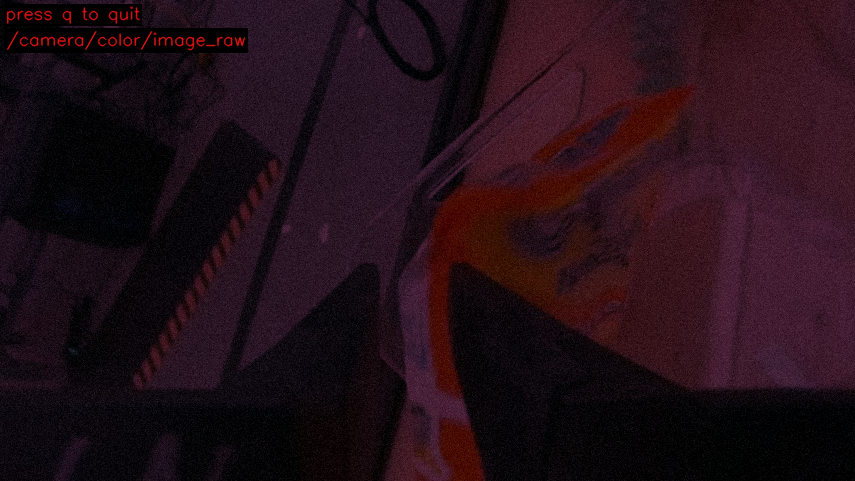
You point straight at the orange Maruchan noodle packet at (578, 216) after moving 0.042m to the right and 0.010m up.
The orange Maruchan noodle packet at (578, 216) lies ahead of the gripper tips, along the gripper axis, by 0.021m.
